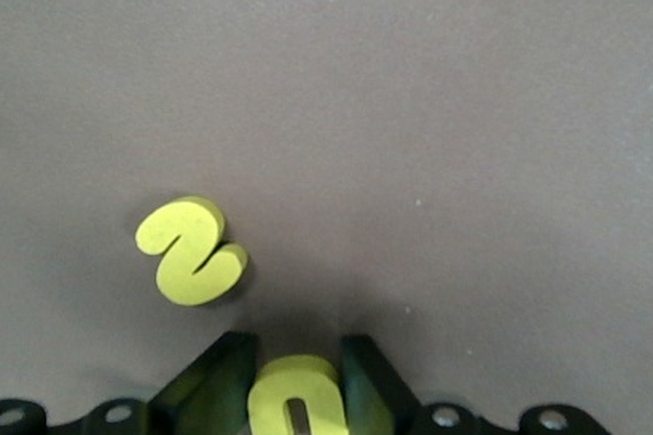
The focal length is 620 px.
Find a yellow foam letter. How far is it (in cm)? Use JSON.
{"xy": [303, 376], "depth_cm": 14.1}
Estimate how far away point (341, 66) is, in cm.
14.6
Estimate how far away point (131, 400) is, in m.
0.113
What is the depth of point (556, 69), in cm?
14.6
